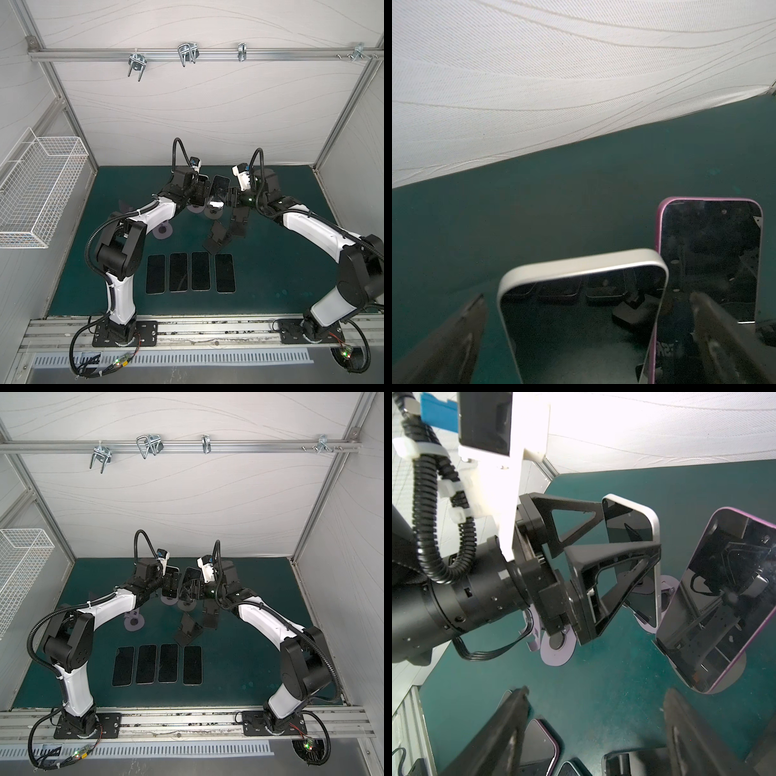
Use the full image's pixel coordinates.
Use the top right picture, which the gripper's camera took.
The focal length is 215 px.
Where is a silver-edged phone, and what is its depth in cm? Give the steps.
Pixel: (584, 316)
Opposite edges: (500, 316), (657, 316)
Apparent span = 657 - 500 = 157 px
True span: about 7.1 cm
Depth = focal length * true span / apparent span = 215 * 7.1 / 157 = 9.7 cm
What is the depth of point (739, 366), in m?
0.069
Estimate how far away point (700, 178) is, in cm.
35.3
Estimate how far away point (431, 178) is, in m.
0.325
